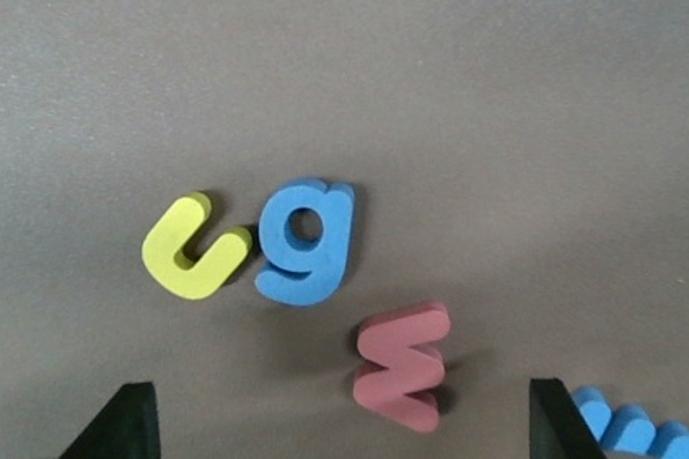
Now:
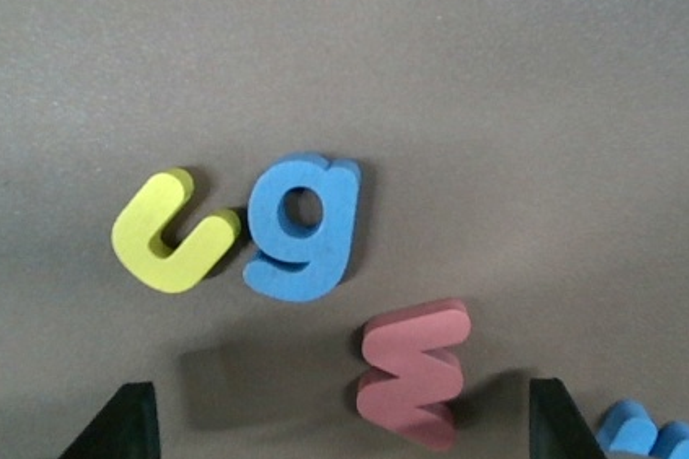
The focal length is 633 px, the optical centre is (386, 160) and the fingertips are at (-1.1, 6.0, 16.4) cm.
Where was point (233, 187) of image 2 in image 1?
[245, 208]
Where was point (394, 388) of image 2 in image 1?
[386, 378]
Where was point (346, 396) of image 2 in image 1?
[344, 386]
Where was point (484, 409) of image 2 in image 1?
[464, 395]
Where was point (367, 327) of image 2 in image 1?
[362, 326]
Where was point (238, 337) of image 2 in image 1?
[249, 335]
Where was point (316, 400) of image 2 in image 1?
[318, 389]
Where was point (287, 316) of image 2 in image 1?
[292, 317]
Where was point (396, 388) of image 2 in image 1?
[387, 378]
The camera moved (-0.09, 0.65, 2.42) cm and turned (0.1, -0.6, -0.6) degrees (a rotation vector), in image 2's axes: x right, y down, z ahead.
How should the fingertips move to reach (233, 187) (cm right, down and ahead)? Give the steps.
Same point in image 1: (245, 208)
Lens distortion: small
Corrected for the turn = (245, 208) rotated by (-0.1, 0.6, 0.6) degrees = (251, 208)
Disparity in y = 208 - 187 = 21 px
Pixels from centre = 208 - 160 = 48 px
Depth = (focal length × move down - pixels from centre × move ahead) / disparity = (633 × 0.65 - 48 × 2.42) / 21 = (411.45 - 116.16) / 21 = 295.29 / 21 = 14.1 cm
Right of the camera = (x - centre x) × depth / focal length = (233 - 386) × 14.1 / 633 = -3.4 cm
Down from the camera = (y - centre y) × depth / focal length = (187 - 160) × 14.1 / 633 = 0.6 cm
From the fingertips = (right, down, depth) - fingertips = (-3.4, 0.6, 14.1) - (-1.1, 6.0, 16.4) = (-2.3, -5.4, -2.3) cm
If I closed now, would that point be between the fingertips? no
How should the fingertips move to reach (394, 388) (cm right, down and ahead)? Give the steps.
Same point in image 1: (386, 378)
Lens distortion: small
Corrected for the turn = (386, 378) rotated by (-0.1, 0.6, 0.6) degrees = (390, 379)
Disparity in y = 379 - 388 = -9 px, too small to triangulate
Depth ≈ 14.8 cm
Right of the camera = (x - centre x) × depth / focal length = (394 - 386) × 14.8 / 633 = 0.2 cm
Down from the camera = (y - centre y) × depth / focal length = (388 - 160) × 14.8 / 633 = 5.3 cm
From the fingertips = (right, down, depth) - fingertips = (0.2, 5.3, 14.8) - (-1.1, 6.0, 16.4) = (1.3, -0.7, -1.6) cm
If I closed now, would that point be between the fingertips? yes
